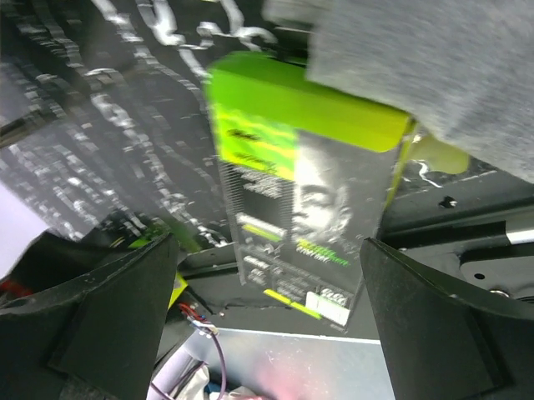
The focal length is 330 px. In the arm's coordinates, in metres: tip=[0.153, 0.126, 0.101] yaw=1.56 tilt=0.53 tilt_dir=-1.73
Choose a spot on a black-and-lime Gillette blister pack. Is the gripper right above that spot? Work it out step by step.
Black-and-lime Gillette blister pack: at (310, 153)
Spot straight below the gripper: (306, 190)
Error right in the image ≈ 0.001 m
Error up in the image ≈ 0.025 m
Image right, in the arm's axes = (cos(yaw), sin(yaw)) = (cos(1.56), sin(1.56)) = (0.011, 1.000)
Image up, in the arm's axes = (-sin(yaw), cos(yaw)) = (-1.000, 0.011)
Move = error right × image right + error up × image up = 0.001 × (0.011, 1.000) + 0.025 × (-1.000, 0.011) = (-0.025, 0.001) m
Target = tip + move = (0.153, 0.126) + (-0.025, 0.001) = (0.128, 0.127) m
Length of the move = √((-0.025)² + 0.001²) = 0.025 m
Lined up (within 0.02 m)? 0.025 ≥ 0.02, so no
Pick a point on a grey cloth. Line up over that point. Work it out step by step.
Grey cloth: at (451, 62)
Spot straight below the gripper: (306, 190)
Error right in the image ≈ 0.045 m
Error up in the image ≈ 0.072 m
Image right, in the arm's axes = (cos(yaw), sin(yaw)) = (cos(1.56), sin(1.56)) = (0.011, 1.000)
Image up, in the arm's axes = (-sin(yaw), cos(yaw)) = (-1.000, 0.011)
Move = error right × image right + error up × image up = 0.045 × (0.011, 1.000) + 0.072 × (-1.000, 0.011) = (-0.072, 0.046) m
Target = tip + move = (0.153, 0.126) + (-0.072, 0.046) = (0.081, 0.172) m
Length of the move = √((-0.072)² + 0.046²) = 0.085 m
Lined up to begin with (within 0.02 m)? 0.085 ≥ 0.02, so no
